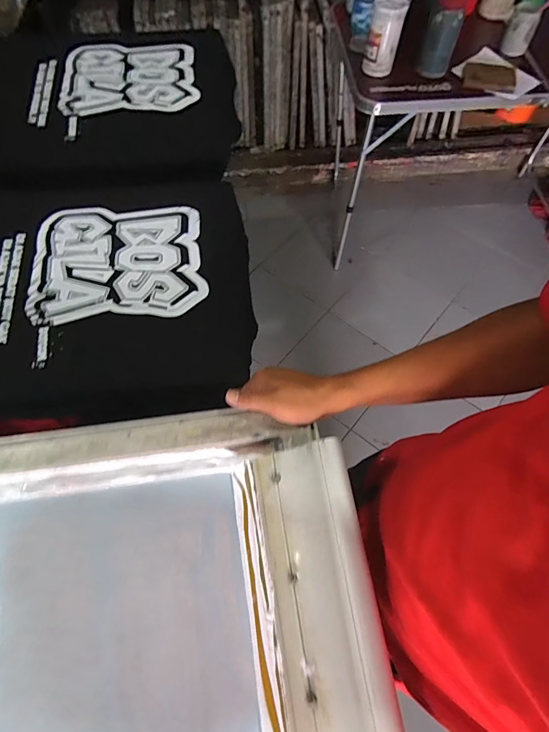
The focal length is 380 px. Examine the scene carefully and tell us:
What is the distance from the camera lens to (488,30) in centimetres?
157.7

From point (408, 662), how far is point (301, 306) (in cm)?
158.2

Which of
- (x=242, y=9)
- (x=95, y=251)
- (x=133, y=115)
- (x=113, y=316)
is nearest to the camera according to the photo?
(x=113, y=316)

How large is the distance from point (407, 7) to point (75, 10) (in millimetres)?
1116

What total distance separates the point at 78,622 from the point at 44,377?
33.5cm

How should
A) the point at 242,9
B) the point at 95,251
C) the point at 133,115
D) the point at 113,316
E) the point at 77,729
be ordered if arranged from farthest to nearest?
the point at 242,9 > the point at 133,115 > the point at 95,251 > the point at 113,316 > the point at 77,729

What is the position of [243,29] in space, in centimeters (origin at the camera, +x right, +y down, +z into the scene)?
(-12.5, -125.3, 173.3)

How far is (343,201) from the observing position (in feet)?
7.039

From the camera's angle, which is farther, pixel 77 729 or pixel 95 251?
pixel 95 251

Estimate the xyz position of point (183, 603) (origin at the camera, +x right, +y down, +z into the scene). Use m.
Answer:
(-0.094, 0.251, 0.355)

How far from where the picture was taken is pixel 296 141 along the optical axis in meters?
2.079

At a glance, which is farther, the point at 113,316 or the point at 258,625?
the point at 113,316

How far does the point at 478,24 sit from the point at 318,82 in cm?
60.1

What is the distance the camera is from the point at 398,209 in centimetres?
197.2

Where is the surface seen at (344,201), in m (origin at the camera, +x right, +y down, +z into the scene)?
(0.354, -0.786, 2.144)

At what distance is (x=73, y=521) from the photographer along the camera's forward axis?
1.265 ft

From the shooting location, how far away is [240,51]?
1.770 m

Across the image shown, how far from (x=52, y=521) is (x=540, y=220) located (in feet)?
7.659

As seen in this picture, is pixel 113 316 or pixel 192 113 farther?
pixel 192 113

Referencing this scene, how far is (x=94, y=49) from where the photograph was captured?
92.9cm

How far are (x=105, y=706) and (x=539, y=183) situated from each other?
8.858ft

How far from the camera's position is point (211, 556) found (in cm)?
37.8

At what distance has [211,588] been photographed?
36.0cm
